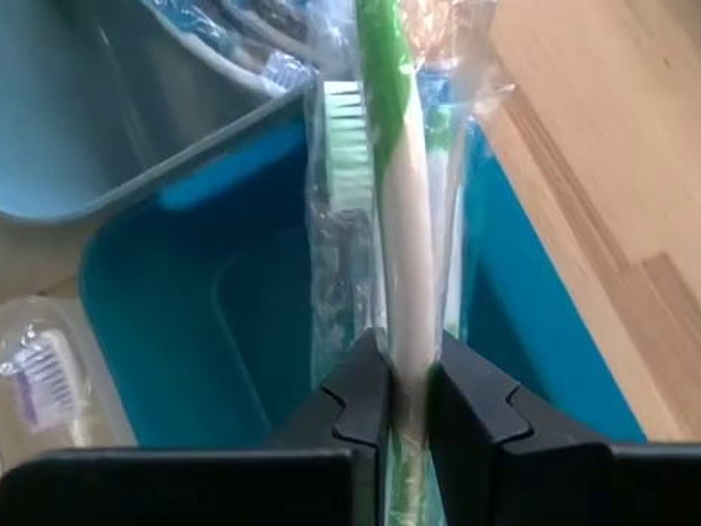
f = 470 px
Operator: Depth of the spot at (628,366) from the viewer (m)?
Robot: Around 0.170 m
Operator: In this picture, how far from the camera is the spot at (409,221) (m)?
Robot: Around 0.083 m
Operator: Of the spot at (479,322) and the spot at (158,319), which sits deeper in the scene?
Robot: The spot at (158,319)
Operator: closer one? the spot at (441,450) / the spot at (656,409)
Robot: The spot at (441,450)
